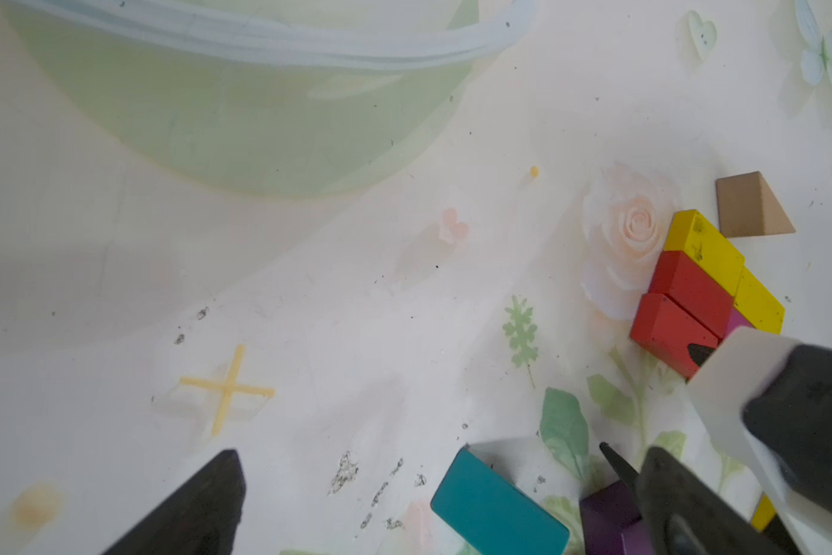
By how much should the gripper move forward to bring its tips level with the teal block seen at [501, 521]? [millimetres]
47 millimetres ahead.

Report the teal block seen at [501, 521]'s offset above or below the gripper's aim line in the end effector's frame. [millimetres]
About 96 millimetres down.

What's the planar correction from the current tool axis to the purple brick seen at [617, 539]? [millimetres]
Move 87 millimetres right and 130 millimetres down to align with the purple brick seen at [617, 539].

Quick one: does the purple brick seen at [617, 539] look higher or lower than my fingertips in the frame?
In the frame, the purple brick seen at [617, 539] appears lower than the fingertips.

